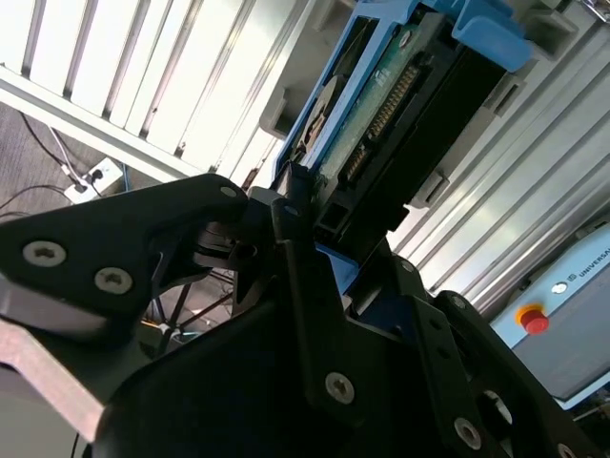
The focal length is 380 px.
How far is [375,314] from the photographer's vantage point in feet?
0.384

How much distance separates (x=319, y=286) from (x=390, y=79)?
66mm

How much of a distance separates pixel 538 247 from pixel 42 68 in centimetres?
58.4

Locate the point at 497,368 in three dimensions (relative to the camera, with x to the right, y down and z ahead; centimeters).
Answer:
(5.1, 3.7, 9.9)

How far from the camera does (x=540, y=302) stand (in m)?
0.460

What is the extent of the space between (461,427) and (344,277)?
63 mm

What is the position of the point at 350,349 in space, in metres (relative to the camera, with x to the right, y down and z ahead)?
(0.009, 0.024, 0.075)

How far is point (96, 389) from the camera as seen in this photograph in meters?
0.060

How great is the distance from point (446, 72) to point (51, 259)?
9.9cm

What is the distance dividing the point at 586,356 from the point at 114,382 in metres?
0.638

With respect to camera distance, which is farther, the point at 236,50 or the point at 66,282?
the point at 236,50

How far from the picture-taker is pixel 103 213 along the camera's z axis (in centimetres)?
8.1

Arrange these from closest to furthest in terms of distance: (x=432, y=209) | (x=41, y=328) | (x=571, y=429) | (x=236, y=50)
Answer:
(x=41, y=328) < (x=571, y=429) < (x=236, y=50) < (x=432, y=209)

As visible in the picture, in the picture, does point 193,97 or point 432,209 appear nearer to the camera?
point 193,97

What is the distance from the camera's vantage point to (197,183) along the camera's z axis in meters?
0.107

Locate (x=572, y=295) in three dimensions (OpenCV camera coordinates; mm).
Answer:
(329, 83, 457)

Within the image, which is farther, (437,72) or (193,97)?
(193,97)

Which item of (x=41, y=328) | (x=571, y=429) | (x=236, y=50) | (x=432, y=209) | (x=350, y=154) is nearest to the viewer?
(x=41, y=328)

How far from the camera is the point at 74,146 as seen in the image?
1.272 meters

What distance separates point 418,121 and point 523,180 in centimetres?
38.3

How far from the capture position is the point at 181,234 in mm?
95

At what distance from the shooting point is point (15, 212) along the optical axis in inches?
55.14

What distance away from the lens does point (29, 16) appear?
34.1cm
